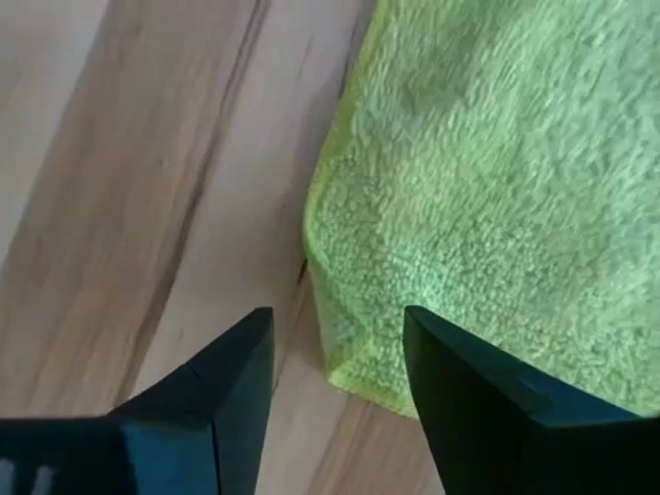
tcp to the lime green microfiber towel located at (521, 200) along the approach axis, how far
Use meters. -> 0.028
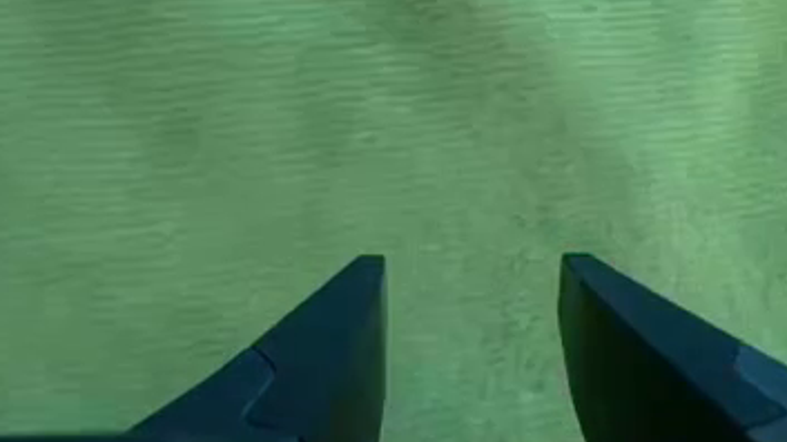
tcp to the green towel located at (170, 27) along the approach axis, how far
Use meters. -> 0.042
